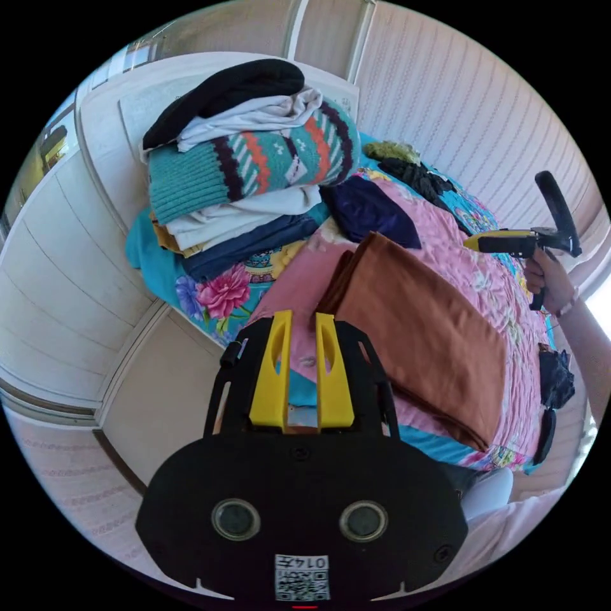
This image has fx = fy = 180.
the point at x=428, y=442 depth estimate	291 millimetres
lens-to-point at x=217, y=170 distance	162 millimetres
sensor-to-point at x=418, y=204 distance	601 millimetres
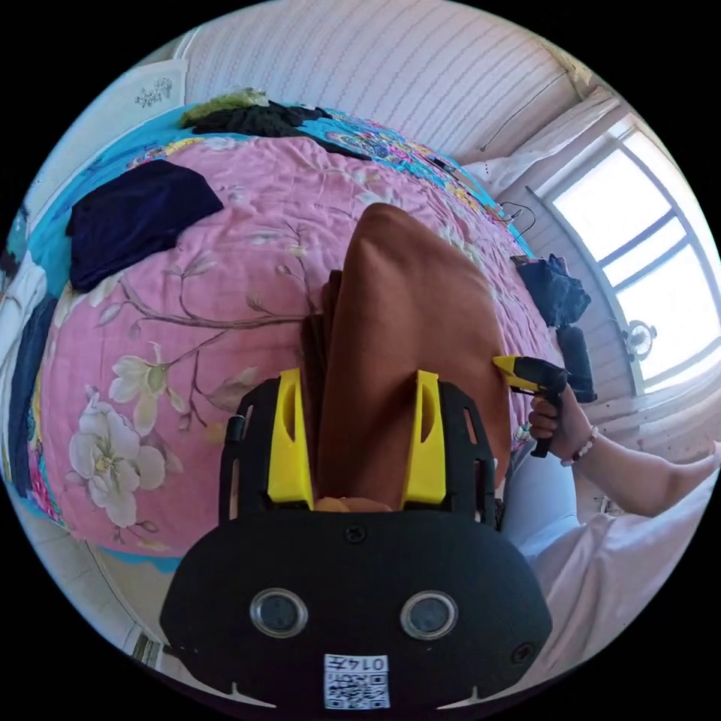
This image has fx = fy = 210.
the point at x=279, y=198 depth estimate	276 millimetres
lens-to-point at x=219, y=426 distance	163 millimetres
sensor-to-point at x=291, y=282 distance	238 millimetres
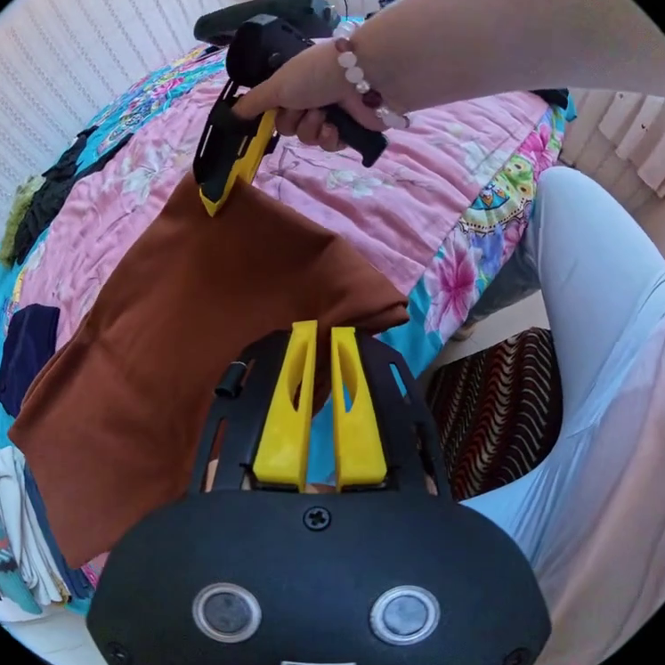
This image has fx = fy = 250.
the point at x=280, y=457 depth estimate	66 millimetres
lens-to-point at x=274, y=164 distance	315 millimetres
sensor-to-point at x=166, y=188 distance	342 millimetres
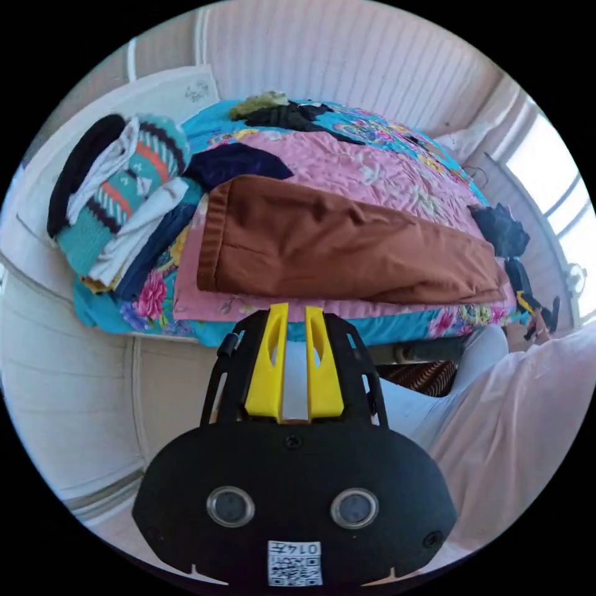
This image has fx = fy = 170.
the point at x=181, y=275 depth estimate	347 millimetres
lens-to-point at x=310, y=280 distance	342 millimetres
sensor-to-point at x=369, y=274 distance	346 millimetres
